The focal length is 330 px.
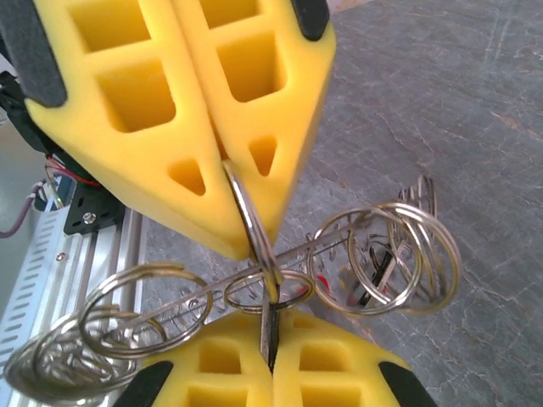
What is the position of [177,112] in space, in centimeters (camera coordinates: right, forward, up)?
(-1.6, 5.4, 1.4)

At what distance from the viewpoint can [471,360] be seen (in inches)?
8.37

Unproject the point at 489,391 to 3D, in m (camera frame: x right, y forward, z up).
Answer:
(0.131, 0.201, -0.116)

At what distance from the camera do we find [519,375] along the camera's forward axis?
20.2 centimetres

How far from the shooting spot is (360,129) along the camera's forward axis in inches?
14.89

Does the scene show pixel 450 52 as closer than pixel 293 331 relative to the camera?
No

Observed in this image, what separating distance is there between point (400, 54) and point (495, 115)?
0.170 m

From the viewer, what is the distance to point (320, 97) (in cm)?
6.0

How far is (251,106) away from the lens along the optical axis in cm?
5.6

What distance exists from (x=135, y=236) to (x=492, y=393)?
33.3 cm

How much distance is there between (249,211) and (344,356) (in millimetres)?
39

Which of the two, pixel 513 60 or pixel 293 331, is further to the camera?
pixel 513 60

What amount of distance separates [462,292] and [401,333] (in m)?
0.055

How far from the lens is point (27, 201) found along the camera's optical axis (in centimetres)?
42.5

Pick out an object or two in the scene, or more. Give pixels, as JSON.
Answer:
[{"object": "keyring", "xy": [240, 203]}]

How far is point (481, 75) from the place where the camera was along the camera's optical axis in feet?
1.273

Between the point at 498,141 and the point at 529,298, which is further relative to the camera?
the point at 498,141

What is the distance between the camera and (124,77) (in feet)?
0.176
